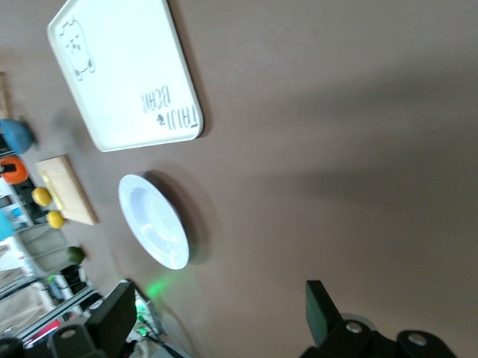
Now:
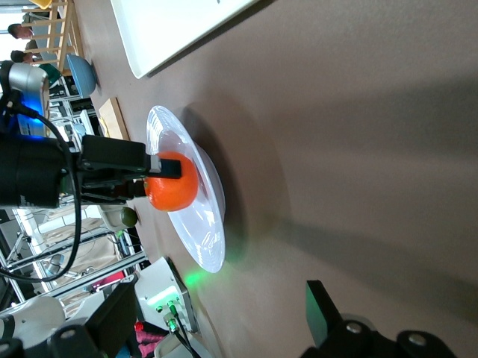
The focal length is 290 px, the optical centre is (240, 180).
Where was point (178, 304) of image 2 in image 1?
[144, 314]
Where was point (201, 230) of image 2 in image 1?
[166, 243]
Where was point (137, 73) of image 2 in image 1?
[102, 148]
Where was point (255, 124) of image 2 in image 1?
[197, 184]
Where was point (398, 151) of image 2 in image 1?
[254, 195]
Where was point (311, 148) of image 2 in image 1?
[225, 195]
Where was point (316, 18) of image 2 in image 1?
[218, 148]
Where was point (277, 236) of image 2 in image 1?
[216, 237]
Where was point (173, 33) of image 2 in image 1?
[138, 133]
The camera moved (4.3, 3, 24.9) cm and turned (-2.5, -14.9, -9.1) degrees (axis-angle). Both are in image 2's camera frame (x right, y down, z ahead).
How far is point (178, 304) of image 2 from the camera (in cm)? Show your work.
Same point in image 1: (144, 314)
Lens distortion: small
With the camera's turn undone = (144, 314) rotated by (2.5, 14.9, 9.1) degrees = (206, 282)
Shift in x = 206 - 178 = 28 px
Pixels from centre = 206 - 240 = -34 px
Depth = (focal length · move right - pixels from centre · move ahead) / shift = (290 · 4.3 - (-34) · 24.9) / 28 = (1247 - (-846.6)) / 28 = 2093.6 / 28 = 74.8 cm
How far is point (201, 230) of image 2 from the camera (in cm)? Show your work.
Same point in image 1: (166, 243)
Lens distortion: small
With the camera's turn undone = (166, 243) rotated by (2.5, 14.9, 9.1) degrees = (235, 222)
Shift in x = 235 - 201 = 34 px
Pixels from centre = 235 - 240 = -5 px
Depth = (focal length · move right - pixels from centre · move ahead) / shift = (290 · 4.3 - (-5) · 24.9) / 34 = (1247 - (-124.5)) / 34 = 1371.5 / 34 = 40.3 cm
